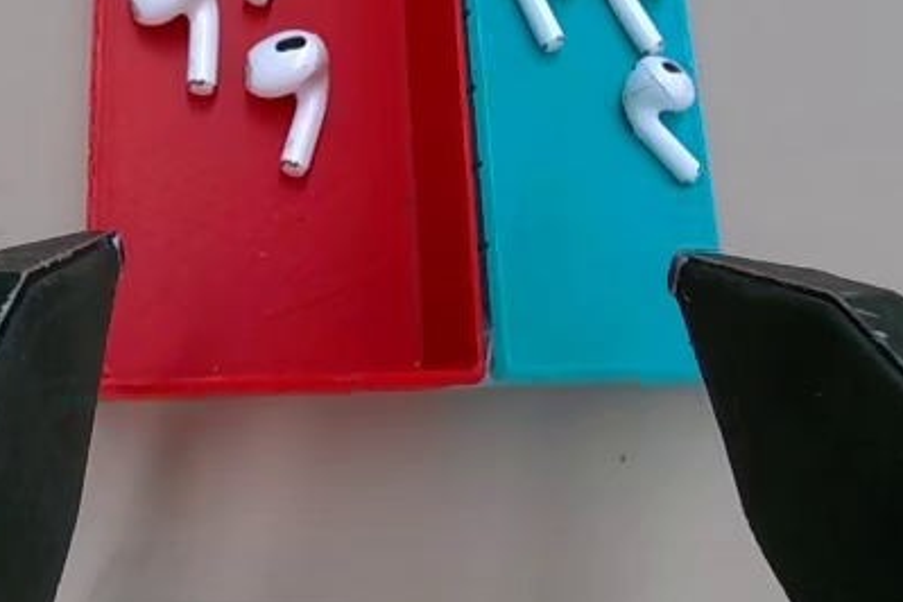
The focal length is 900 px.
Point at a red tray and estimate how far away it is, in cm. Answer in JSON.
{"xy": [268, 281], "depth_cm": 18.7}
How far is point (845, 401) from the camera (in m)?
0.07
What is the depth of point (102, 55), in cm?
19.3
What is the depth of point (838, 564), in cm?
7.3
